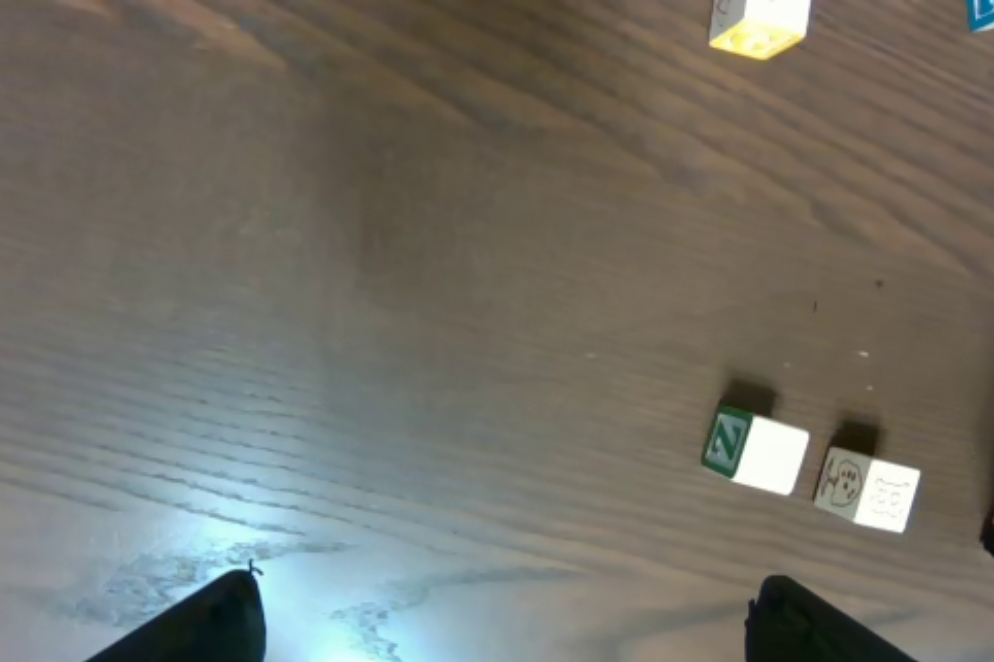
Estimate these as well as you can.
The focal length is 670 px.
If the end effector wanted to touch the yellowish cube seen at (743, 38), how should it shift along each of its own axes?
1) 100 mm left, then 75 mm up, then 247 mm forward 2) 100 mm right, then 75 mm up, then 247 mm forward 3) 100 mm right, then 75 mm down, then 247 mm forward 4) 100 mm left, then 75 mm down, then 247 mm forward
2) 100 mm right, then 75 mm up, then 247 mm forward
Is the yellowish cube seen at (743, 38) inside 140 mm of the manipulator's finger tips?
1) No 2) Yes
1) No
